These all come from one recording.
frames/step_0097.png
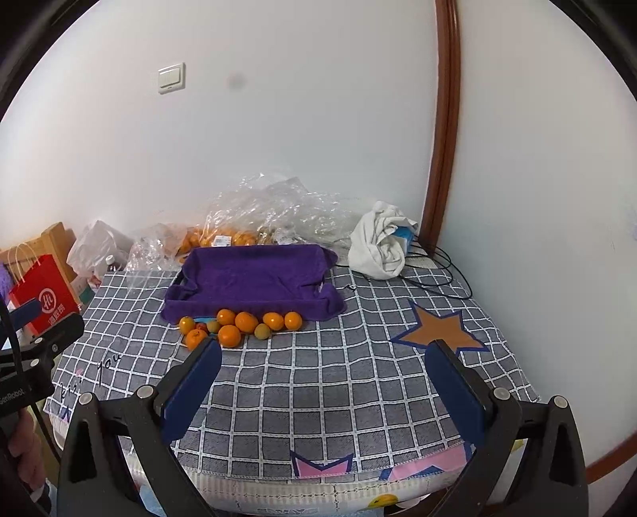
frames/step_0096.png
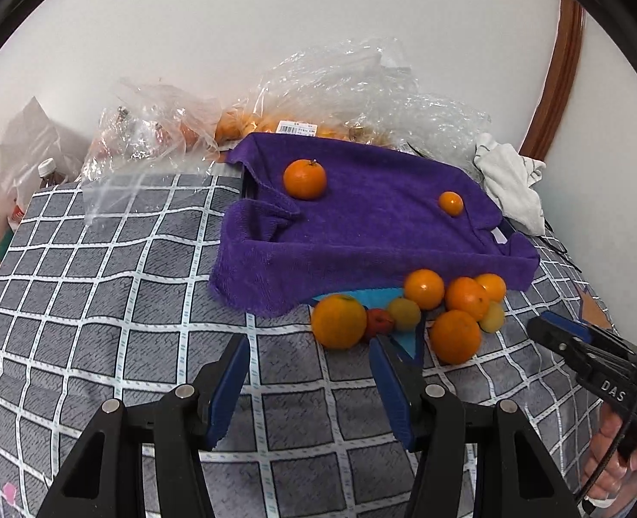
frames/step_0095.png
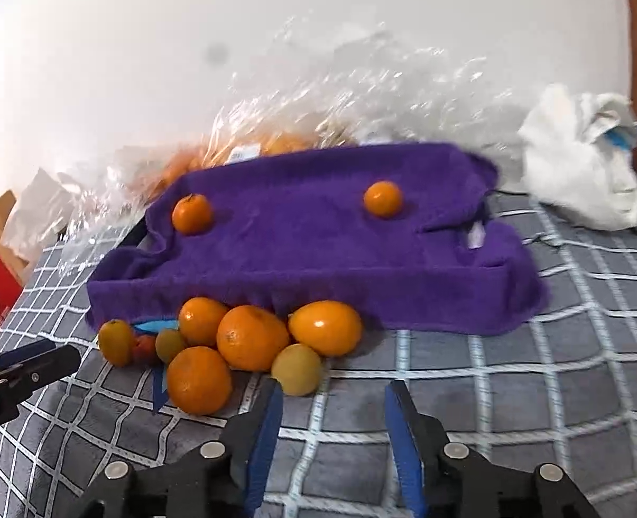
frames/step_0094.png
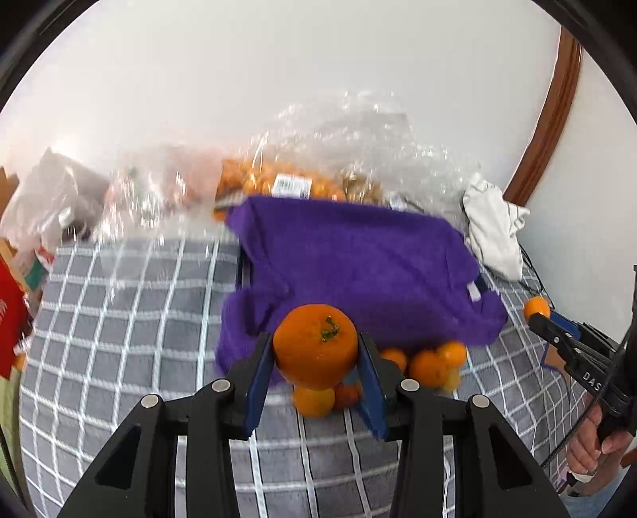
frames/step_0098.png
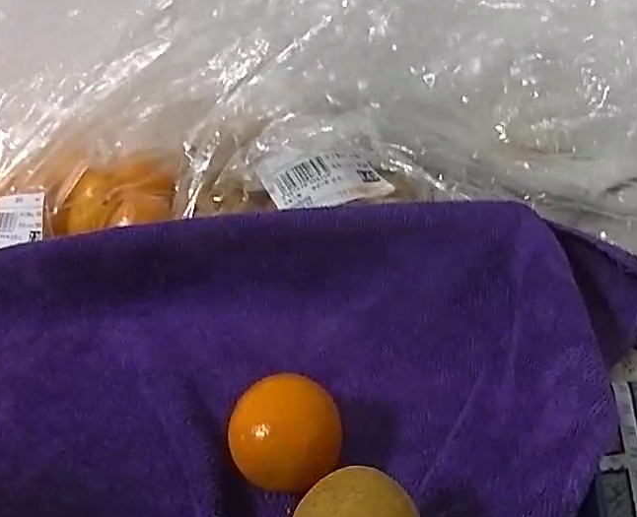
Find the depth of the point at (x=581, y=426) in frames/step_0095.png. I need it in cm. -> 10.7
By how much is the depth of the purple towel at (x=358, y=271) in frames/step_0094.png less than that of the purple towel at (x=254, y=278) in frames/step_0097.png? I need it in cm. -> 24.6
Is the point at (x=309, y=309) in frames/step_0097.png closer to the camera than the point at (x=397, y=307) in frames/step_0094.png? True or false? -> False.
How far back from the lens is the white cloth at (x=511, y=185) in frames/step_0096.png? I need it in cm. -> 35.1
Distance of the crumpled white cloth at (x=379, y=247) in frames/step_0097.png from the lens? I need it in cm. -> 54.9
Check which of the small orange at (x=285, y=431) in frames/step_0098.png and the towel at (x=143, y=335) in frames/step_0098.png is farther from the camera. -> towel
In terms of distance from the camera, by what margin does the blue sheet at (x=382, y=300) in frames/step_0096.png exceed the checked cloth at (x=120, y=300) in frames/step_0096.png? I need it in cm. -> 5.3
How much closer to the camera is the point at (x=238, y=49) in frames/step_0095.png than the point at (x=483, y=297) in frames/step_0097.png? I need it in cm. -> 10.9
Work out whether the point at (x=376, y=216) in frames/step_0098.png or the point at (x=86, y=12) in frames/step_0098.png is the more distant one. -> point at (x=86, y=12) in frames/step_0098.png
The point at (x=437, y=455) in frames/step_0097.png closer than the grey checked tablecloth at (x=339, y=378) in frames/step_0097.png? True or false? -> True.
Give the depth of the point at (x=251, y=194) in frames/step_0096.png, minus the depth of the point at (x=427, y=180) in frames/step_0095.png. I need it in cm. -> -8.5
